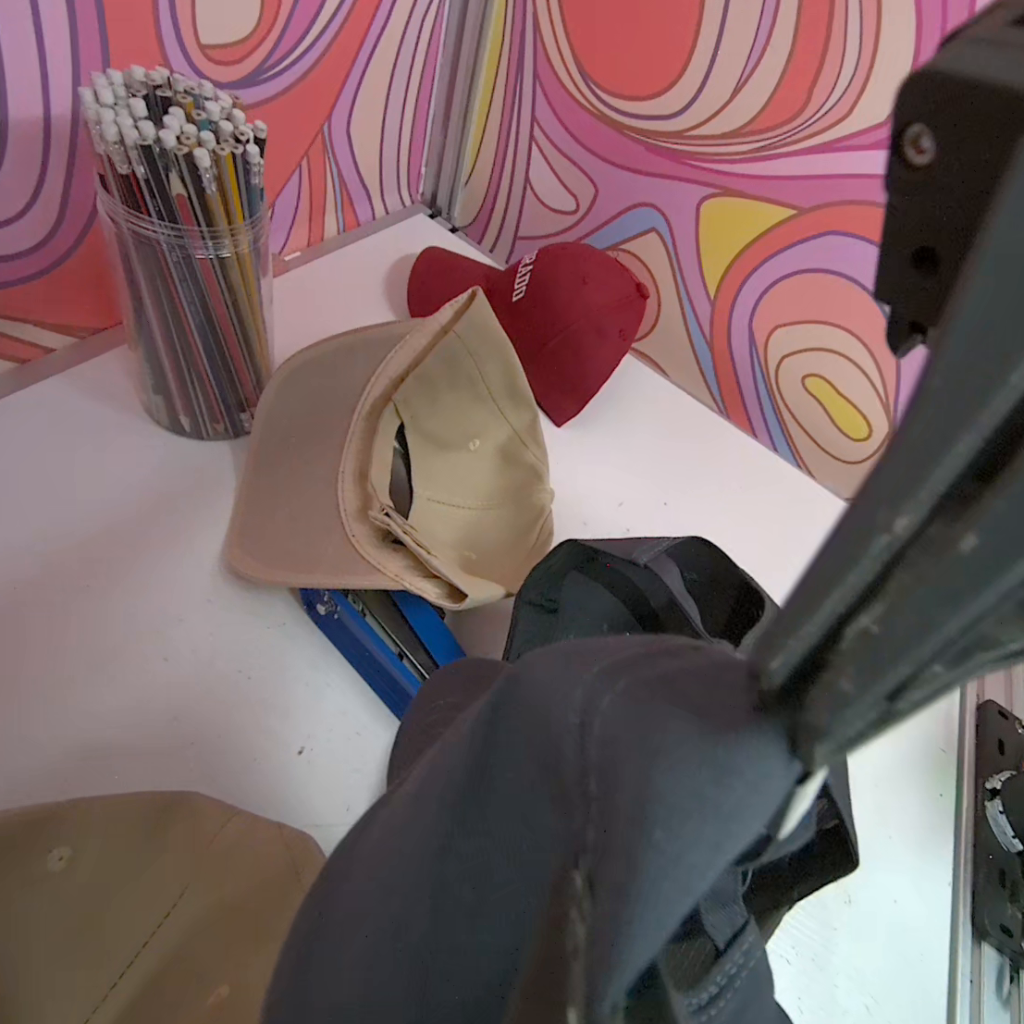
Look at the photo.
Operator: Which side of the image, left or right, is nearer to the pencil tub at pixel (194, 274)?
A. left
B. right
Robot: A. left
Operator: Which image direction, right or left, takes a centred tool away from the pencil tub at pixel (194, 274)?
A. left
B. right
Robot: B. right
